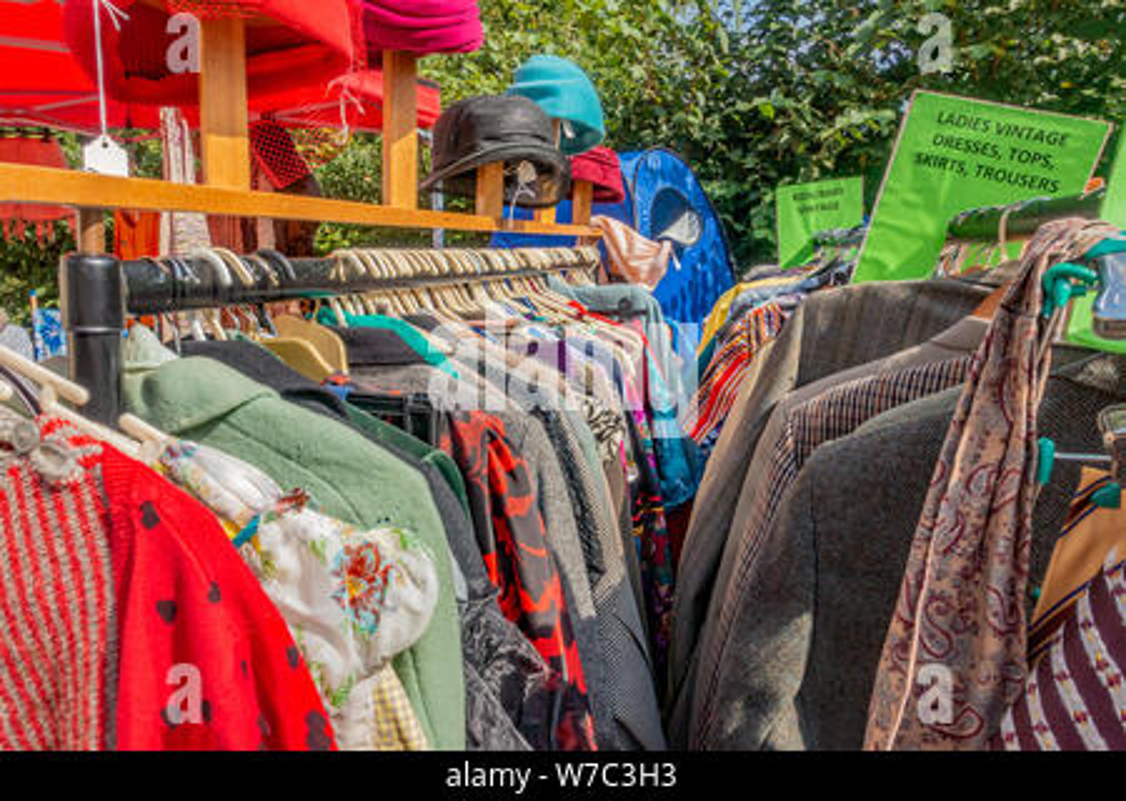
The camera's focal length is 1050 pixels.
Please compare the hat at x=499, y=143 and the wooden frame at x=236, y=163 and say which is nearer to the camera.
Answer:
the wooden frame
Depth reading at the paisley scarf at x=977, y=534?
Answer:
approx. 1004 mm
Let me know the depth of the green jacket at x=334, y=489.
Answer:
approx. 1108 mm
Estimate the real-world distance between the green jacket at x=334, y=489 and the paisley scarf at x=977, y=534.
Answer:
approx. 649 mm
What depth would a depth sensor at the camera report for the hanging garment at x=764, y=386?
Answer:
approx. 1608 mm
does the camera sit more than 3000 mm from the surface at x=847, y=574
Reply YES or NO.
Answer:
NO
